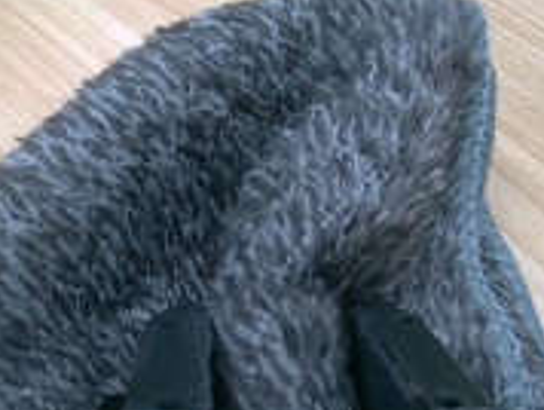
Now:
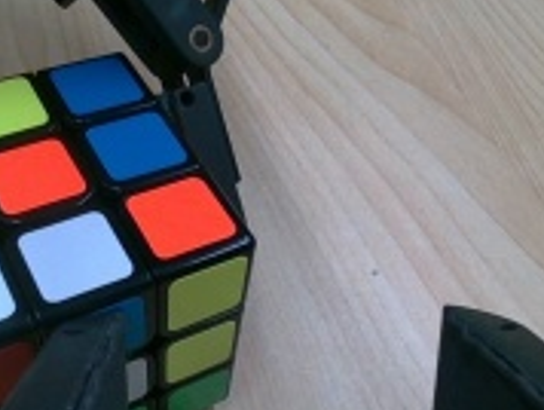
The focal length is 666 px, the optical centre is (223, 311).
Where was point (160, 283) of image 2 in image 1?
moved
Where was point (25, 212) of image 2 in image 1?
out of view
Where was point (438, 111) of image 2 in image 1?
out of view
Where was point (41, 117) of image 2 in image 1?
out of view
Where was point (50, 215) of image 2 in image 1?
out of view
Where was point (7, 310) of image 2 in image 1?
out of view
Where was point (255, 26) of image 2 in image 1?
out of view
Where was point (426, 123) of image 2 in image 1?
out of view
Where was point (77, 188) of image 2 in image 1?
out of view
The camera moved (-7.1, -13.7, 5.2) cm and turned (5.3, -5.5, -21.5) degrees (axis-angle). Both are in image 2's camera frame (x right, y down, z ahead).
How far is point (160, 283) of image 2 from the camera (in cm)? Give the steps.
In image 1: it moved, so can't triangulate
Depth ≈ 8.9 cm
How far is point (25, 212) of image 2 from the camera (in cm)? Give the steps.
In image 1: out of view, so can't triangulate
Depth ≈ 9.1 cm
